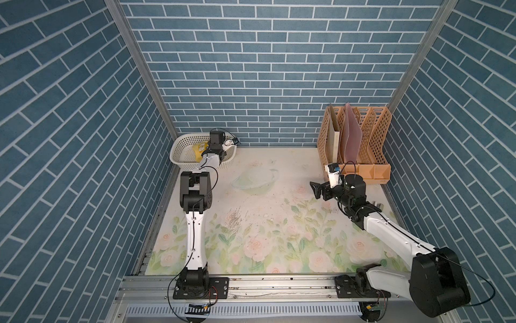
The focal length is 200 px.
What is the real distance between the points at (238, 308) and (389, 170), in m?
0.939
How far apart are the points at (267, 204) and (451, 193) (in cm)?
72.7
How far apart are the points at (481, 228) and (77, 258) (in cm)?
122.9
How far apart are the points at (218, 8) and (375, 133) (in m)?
0.998
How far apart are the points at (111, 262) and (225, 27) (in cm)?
96.8
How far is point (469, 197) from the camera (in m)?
0.650
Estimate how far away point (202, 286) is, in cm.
65.5
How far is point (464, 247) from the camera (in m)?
0.668
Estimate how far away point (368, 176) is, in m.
1.054
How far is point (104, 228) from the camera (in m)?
0.679
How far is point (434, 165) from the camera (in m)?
0.784
